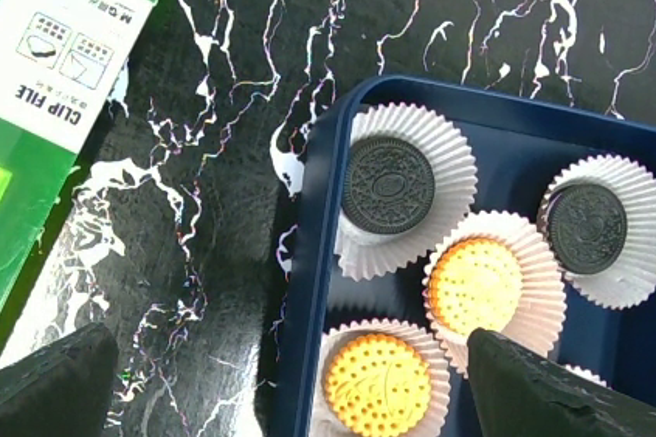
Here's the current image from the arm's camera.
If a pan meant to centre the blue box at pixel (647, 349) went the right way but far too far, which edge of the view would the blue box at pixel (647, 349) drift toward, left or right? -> Left.
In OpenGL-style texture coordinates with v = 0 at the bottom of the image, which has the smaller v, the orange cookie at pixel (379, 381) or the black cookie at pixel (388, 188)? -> The orange cookie.
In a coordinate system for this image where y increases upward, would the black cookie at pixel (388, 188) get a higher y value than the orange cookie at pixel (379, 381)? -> Yes.
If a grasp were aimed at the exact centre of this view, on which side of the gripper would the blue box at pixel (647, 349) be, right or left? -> Right.
